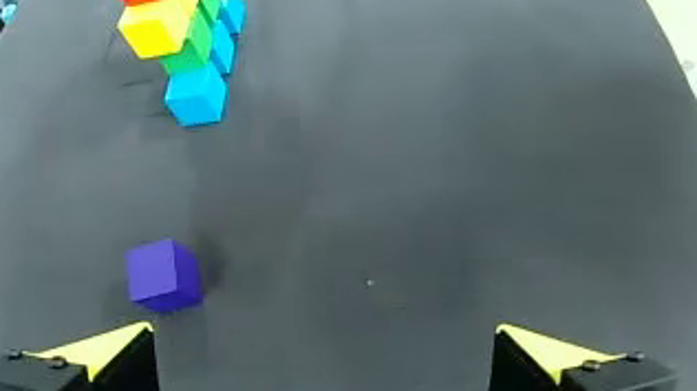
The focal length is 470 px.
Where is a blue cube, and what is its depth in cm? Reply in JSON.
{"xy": [195, 98], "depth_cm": 29.3}
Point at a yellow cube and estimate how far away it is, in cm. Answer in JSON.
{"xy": [155, 29], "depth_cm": 25.2}
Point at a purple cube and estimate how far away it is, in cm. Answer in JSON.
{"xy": [164, 279], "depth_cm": 22.8}
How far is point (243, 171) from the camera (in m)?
0.288
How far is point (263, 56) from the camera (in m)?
0.336
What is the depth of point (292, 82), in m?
0.316
